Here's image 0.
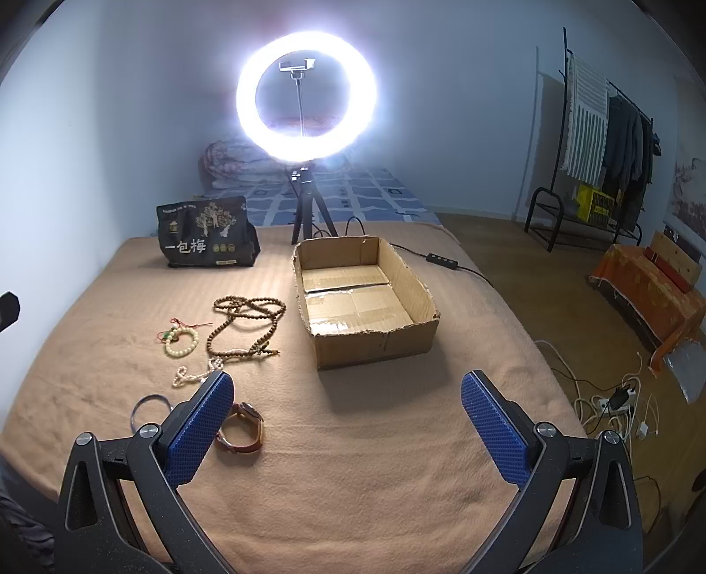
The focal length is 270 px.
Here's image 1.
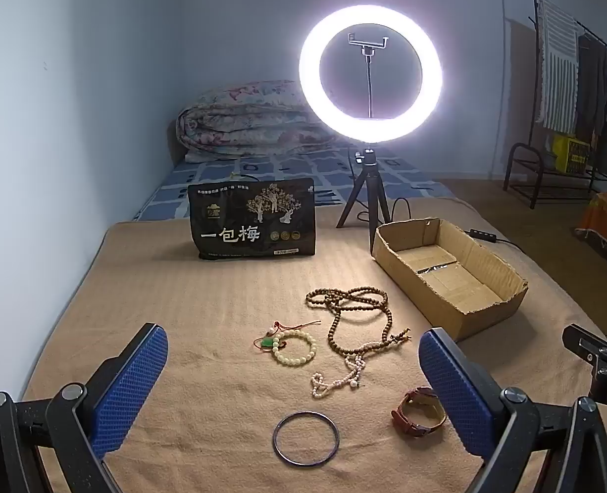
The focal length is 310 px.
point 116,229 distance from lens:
65 centimeters
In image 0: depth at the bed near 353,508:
20 centimeters
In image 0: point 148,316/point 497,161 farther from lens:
point 497,161
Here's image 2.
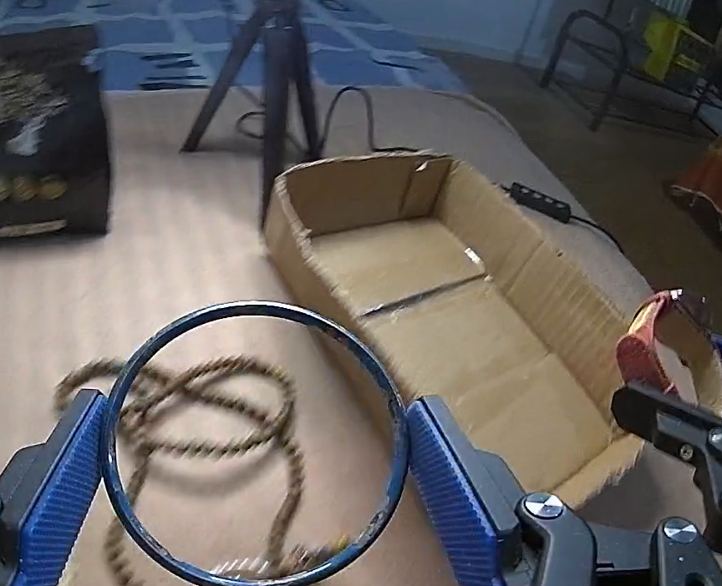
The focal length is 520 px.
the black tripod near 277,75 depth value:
33 centimeters
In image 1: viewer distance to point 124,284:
50 centimeters
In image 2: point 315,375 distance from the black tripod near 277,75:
20 centimeters
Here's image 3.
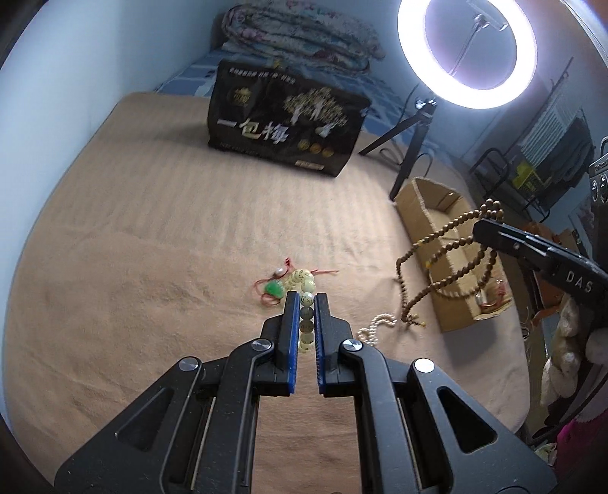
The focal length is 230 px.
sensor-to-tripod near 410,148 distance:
37 centimeters
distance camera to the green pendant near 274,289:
25 centimeters
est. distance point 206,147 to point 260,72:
15 centimeters
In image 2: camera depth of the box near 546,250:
36 centimeters
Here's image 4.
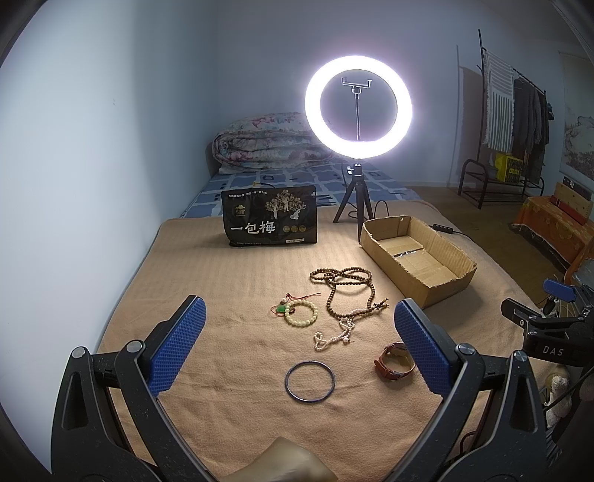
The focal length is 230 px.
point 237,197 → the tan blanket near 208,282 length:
21 centimeters
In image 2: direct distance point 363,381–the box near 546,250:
17 centimeters
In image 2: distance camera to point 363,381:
28 centimeters
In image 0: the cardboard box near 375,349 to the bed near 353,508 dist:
19 centimeters
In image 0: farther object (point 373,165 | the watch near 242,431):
point 373,165
